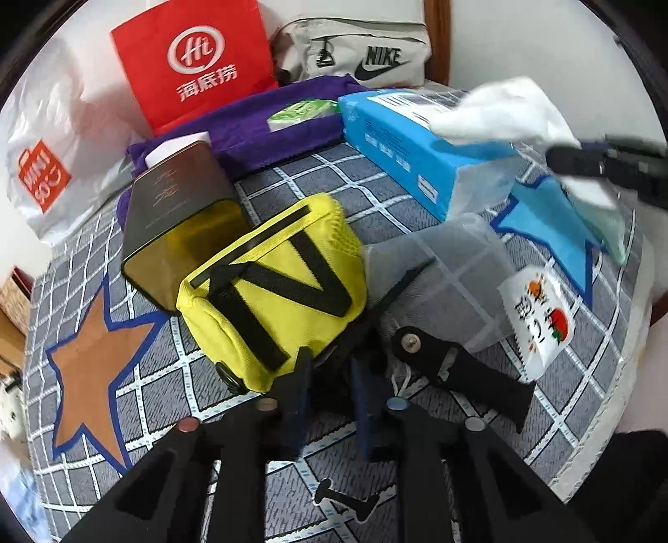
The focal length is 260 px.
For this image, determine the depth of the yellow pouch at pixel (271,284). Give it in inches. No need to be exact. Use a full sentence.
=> The distance from the camera to the yellow pouch at pixel (271,284) is 5 inches.
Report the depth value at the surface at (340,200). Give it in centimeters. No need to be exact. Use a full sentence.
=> Along the camera's viewing axis, the surface at (340,200) is 19 centimeters out.
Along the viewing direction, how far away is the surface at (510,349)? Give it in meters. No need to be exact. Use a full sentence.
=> The surface at (510,349) has a depth from the camera of 0.12 meters.
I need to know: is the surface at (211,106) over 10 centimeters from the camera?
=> yep
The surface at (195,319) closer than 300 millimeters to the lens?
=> yep
